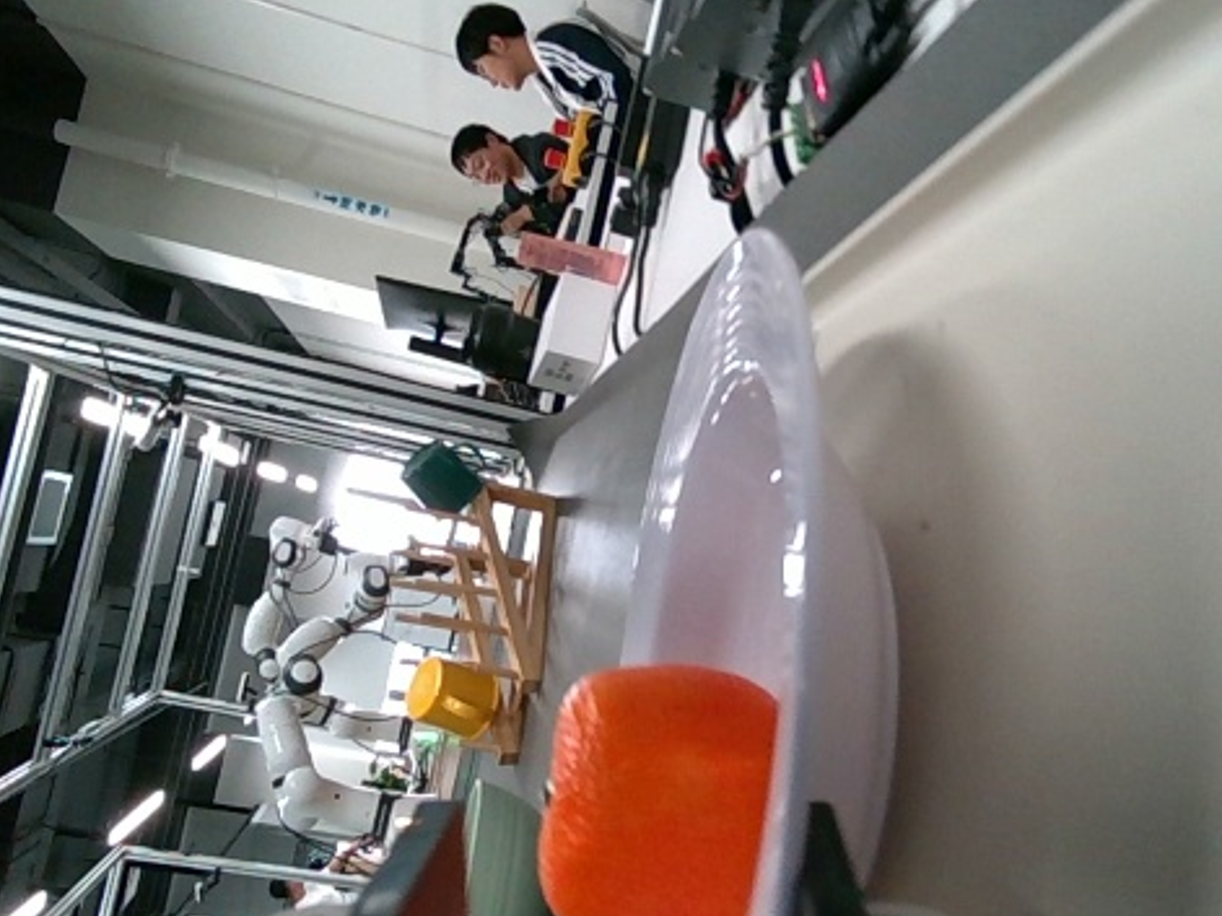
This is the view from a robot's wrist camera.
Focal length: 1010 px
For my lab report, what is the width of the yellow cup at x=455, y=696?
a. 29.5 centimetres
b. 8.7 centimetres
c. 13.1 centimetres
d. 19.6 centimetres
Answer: b
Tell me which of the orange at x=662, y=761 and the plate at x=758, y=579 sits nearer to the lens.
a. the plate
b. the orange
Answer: b
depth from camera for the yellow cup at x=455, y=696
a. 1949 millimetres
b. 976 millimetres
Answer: b
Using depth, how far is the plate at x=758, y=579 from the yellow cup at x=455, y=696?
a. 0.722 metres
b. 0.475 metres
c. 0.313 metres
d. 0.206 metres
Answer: a
